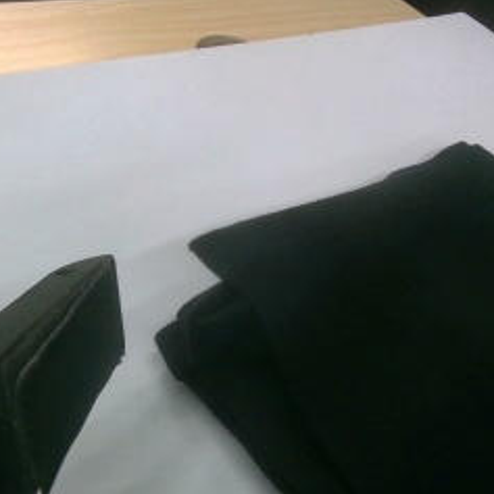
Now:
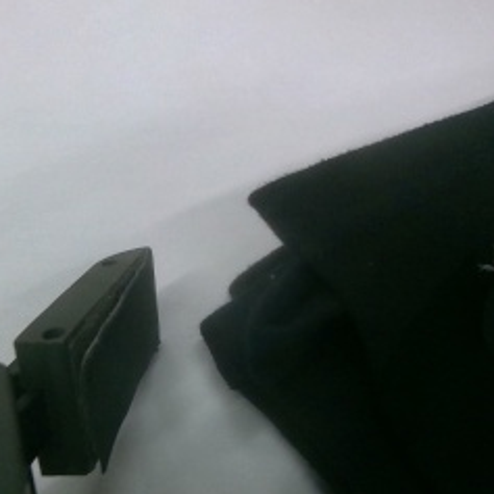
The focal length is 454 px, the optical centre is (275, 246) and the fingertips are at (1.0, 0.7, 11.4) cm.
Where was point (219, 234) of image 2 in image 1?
[168, 272]
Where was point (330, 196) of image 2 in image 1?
[252, 246]
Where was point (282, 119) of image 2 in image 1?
[219, 186]
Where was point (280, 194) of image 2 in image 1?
[214, 243]
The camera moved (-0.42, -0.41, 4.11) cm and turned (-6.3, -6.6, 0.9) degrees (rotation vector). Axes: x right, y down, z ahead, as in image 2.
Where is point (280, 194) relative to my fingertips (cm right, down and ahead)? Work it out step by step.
Same point in image 1: (214, 243)
Lens distortion: small
Corrected for the turn = (214, 243) rotated by (6.3, 6.6, -0.9) degrees = (266, 194)
Disparity in x = 266 - 280 = -14 px
Pixels from centre = 266 - 275 = -9 px
Depth = (focal length * move right - pixels from centre * move ahead) / disparity = (454 * (-0.42) - (-9) * 4.11) / (-14) = (-190.68 - (-36.99)) / (-14) = -153.69 / (-14) = 11.0 cm
Right of the camera = (x - centre x) * depth / focal length = (280 - 275) * 11.0 / 454 = 0.1 cm
Down from the camera = (y - centre y) * depth / focal length = (194 - 246) * 11.0 / 454 = -1.3 cm
Offset = (right, down, depth) - fingertips = (0.1, -1.3, 11.0) - (1.0, 0.7, 11.4) = (-0.9, -2.0, -0.4) cm
Between the fingers? no
